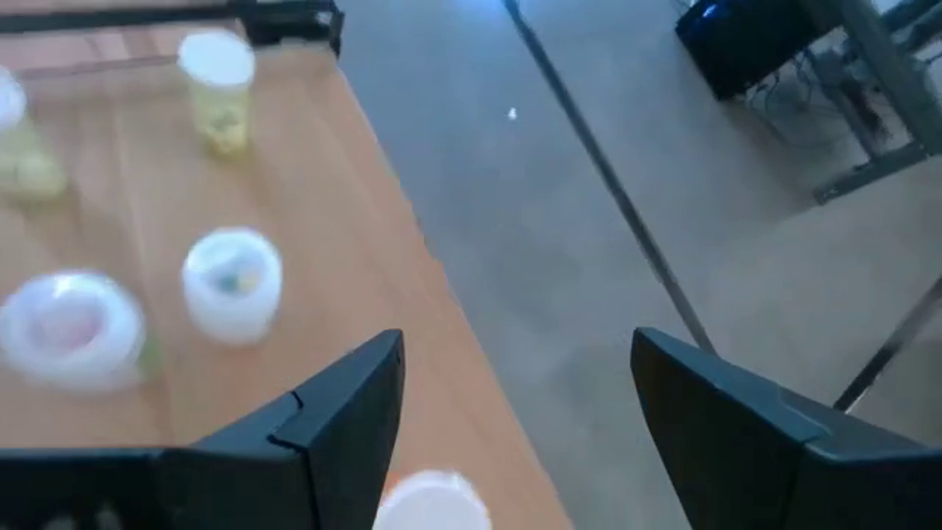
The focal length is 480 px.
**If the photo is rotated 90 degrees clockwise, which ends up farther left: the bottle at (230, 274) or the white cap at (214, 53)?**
the bottle

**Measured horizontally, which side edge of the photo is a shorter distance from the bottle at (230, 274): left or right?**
left

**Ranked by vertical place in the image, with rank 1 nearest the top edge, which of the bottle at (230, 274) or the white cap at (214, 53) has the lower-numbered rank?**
the white cap

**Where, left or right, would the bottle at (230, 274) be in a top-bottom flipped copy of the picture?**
left

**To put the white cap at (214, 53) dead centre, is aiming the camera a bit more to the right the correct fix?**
no

